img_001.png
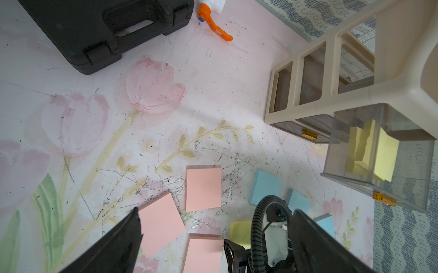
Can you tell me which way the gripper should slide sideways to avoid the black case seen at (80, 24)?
right
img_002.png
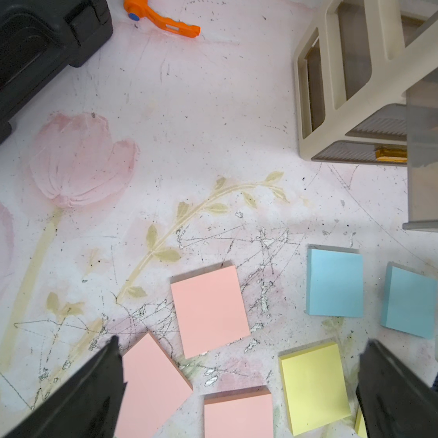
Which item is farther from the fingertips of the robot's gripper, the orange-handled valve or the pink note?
the orange-handled valve
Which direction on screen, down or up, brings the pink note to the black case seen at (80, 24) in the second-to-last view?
up
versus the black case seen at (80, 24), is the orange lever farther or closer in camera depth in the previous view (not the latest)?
farther
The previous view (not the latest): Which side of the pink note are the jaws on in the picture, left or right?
right
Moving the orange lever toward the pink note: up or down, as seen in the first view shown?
down
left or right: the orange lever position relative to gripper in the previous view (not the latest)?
left
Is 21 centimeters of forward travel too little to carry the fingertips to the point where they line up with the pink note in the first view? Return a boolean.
false
